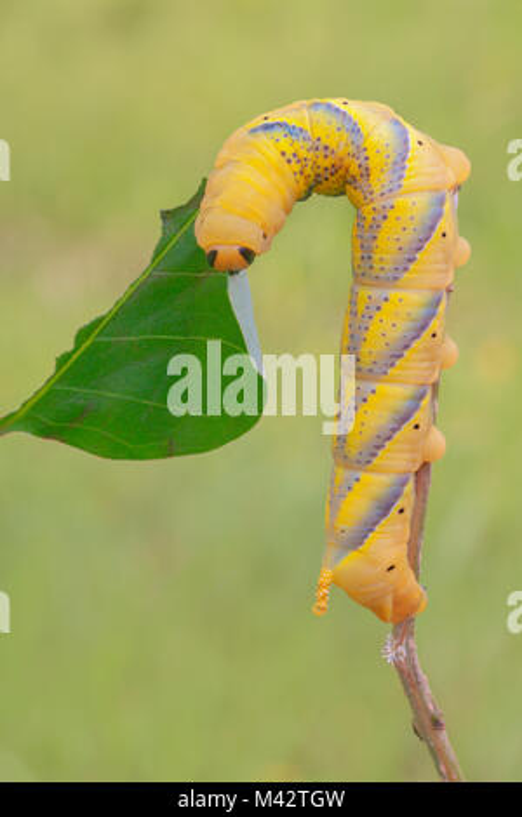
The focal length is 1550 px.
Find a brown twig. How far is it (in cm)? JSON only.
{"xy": [411, 661], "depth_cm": 24.0}
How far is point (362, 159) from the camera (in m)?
0.243
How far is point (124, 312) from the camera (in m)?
0.231
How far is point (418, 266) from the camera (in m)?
0.244
